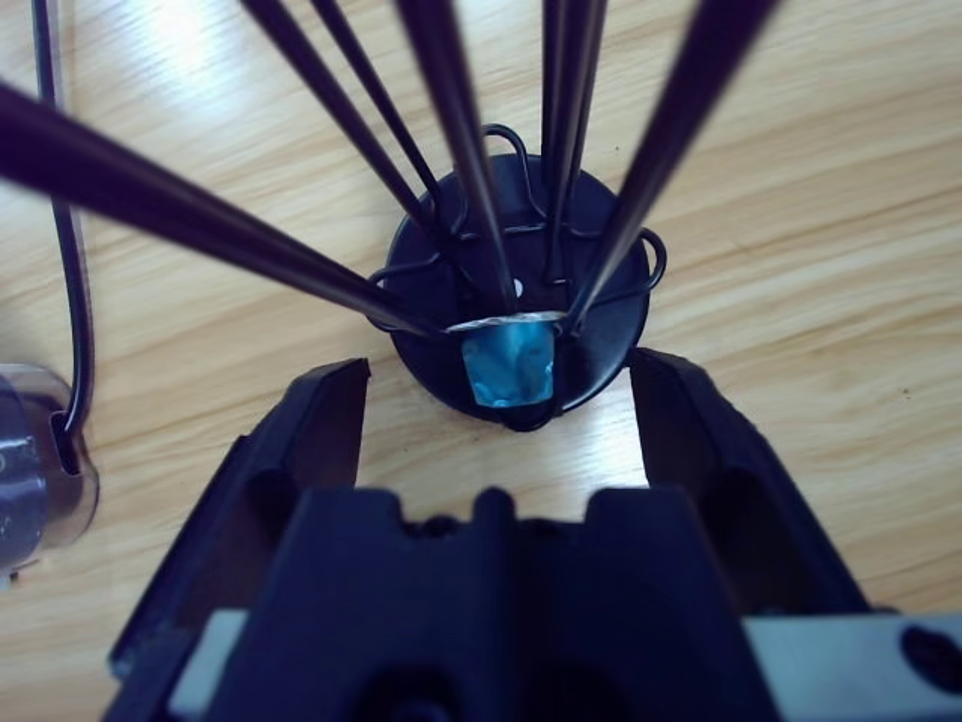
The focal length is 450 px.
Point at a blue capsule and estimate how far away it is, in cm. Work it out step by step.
Pixel: (508, 367)
Edges: (464, 368), (553, 356)
Size in pixels = sqrt((553 - 464)^2 + (368 - 356)^2) = 90 px
True size: about 2.6 cm
Depth = focal length * true size / size in pixels = 450 * 2.6 / 90 = 13.0 cm
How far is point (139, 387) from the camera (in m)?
0.210
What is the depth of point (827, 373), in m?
0.180
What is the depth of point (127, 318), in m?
0.210
